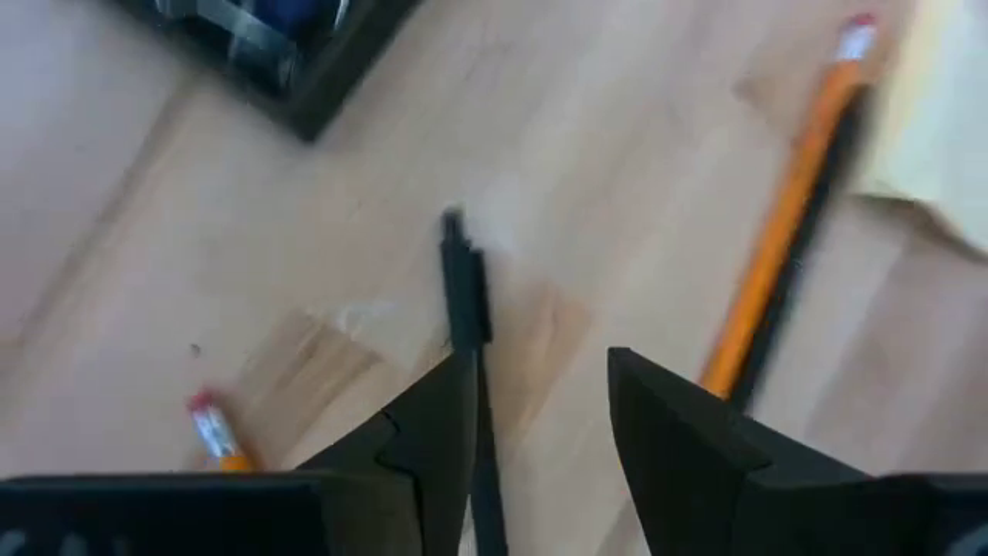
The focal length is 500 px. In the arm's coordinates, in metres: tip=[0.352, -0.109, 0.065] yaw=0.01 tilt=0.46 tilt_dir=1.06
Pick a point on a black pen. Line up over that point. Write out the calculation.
Black pen: pixel (463, 294)
Where the gripper would land: (488, 349)
Error right in the picture ≈ -0.009 m
Error up in the picture ≈ 0.018 m
Picture right, in the arm's axes = (cos(yaw), sin(yaw)) = (cos(0.01), sin(0.01)) = (1.000, 0.010)
Picture up, in the arm's axes = (-sin(yaw), cos(yaw)) = (-0.010, 1.000)
Move = error right × picture right + error up × picture up = -0.009 × (1.000, 0.010) + 0.018 × (-0.010, 1.000) = (-0.009, 0.018) m
Target = tip + move = (0.352, -0.109) + (-0.009, 0.018) = (0.343, -0.091) m
Distance to move = √((-0.009)² + 0.018²) = 0.02012 m
Lined up before moving (within 0.02 m)? 0.02012 ≥ 0.02, so no
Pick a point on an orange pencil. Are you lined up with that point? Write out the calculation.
Orange pencil: pixel (772, 263)
Where the gripper would land: (488, 349)
Error right in the picture ≈ 0.103 m
Error up in the picture ≈ 0.030 m
Picture right, in the arm's axes = (cos(yaw), sin(yaw)) = (cos(0.01), sin(0.01)) = (1.000, 0.010)
Picture up, in the arm's axes = (-sin(yaw), cos(yaw)) = (-0.010, 1.000)
Move = error right × picture right + error up × picture up = 0.103 × (1.000, 0.010) + 0.030 × (-0.010, 1.000) = (0.103, 0.031) m
Target = tip + move = (0.352, -0.109) + (0.103, 0.031) = (0.455, -0.078) m
Distance to move = √(0.103² + 0.031²) = 0.108 m
Lined up (within 0.02 m)? 0.108 ≥ 0.02, so no
